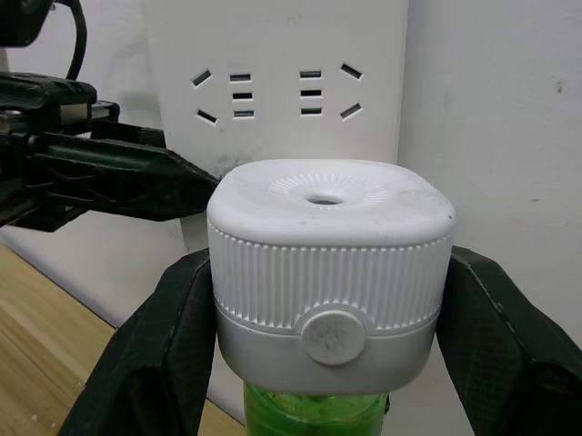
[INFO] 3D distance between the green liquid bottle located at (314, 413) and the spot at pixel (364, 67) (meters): 0.100
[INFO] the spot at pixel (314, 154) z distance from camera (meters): 0.126
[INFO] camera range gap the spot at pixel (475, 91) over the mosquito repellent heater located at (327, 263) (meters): 0.063
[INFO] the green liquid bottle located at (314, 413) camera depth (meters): 0.085
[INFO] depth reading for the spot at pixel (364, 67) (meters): 0.112
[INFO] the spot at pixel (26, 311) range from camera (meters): 0.372
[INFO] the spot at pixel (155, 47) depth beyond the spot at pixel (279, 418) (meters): 0.029
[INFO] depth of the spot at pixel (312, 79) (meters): 0.115
